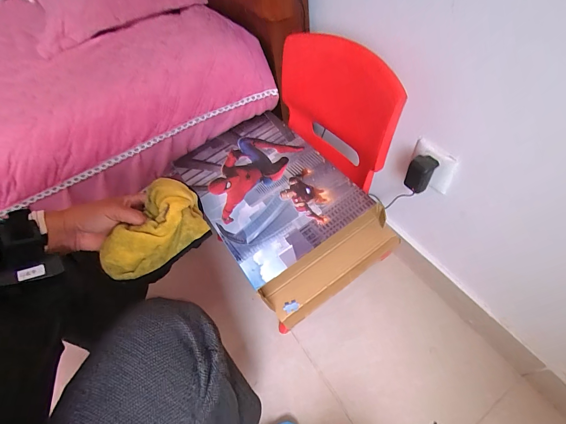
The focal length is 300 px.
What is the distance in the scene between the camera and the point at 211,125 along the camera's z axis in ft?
2.114

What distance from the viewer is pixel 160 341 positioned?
28.0 cm

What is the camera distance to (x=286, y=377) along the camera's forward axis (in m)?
0.661

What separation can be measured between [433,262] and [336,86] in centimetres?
46.8

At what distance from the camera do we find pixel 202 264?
796mm

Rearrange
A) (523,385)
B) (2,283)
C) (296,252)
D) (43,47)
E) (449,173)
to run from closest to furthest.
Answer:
(2,283) → (296,252) → (449,173) → (523,385) → (43,47)

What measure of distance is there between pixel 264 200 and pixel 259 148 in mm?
134

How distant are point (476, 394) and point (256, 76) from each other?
31.07 inches

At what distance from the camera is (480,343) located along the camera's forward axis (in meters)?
0.653

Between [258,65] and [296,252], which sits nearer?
[296,252]

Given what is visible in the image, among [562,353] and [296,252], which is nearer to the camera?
[296,252]

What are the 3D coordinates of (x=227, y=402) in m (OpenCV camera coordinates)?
(-0.063, 0.218, 0.339)

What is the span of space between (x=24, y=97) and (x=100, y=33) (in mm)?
240

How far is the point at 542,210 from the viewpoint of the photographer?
0.706 meters

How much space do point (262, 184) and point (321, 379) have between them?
0.444m

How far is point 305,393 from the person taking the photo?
25.15 inches

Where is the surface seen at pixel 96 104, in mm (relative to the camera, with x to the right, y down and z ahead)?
(-342, -197, 542)

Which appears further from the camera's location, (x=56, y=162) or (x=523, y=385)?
(x=523, y=385)

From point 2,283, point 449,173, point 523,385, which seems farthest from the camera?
point 523,385

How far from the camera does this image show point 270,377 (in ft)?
2.184

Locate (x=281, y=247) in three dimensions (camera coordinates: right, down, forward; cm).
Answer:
(-0.3, 6.0, 49.4)

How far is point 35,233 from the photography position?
0.346 m

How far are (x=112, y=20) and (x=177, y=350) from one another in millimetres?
830
